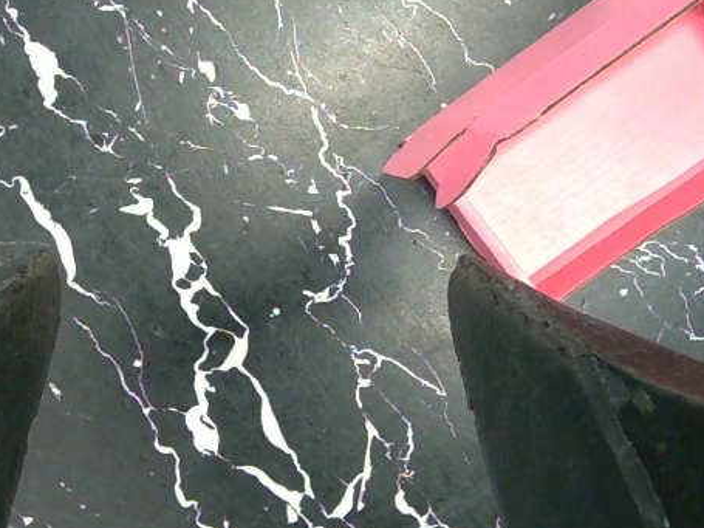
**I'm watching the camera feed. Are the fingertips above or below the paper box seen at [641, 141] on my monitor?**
The fingertips appear below the paper box seen at [641, 141] in the photo.

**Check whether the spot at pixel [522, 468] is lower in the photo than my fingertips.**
Yes.

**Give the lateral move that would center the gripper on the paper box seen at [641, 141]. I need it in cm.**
Something like 14.8 centimetres to the right.

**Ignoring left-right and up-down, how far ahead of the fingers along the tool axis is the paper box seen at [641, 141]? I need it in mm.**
95 millimetres forward.

